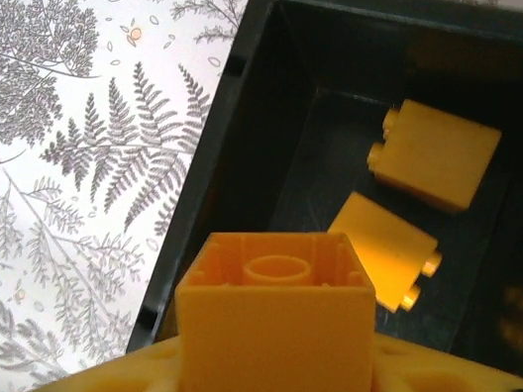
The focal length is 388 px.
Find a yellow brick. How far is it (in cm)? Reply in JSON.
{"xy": [275, 337], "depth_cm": 6.2}
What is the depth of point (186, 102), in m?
0.22
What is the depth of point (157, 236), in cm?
22.0
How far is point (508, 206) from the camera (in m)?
0.16
